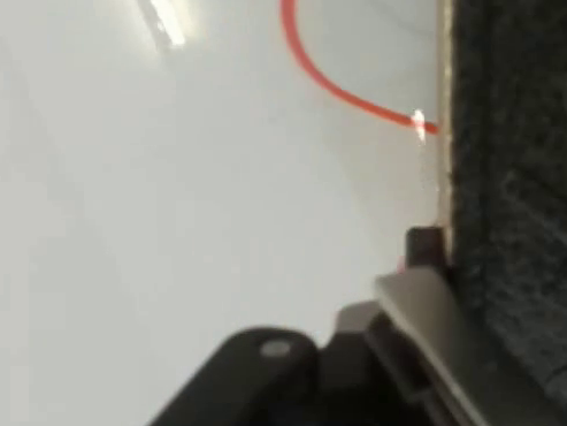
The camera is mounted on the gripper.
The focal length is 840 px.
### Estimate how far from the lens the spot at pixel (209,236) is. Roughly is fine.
Looks like 0.21 metres.

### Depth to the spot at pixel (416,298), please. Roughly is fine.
Approximately 0.12 metres.

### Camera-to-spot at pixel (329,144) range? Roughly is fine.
About 0.19 metres.

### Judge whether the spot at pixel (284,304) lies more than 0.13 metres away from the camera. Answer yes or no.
yes

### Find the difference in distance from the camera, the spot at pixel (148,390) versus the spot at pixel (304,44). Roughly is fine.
by 0.06 metres

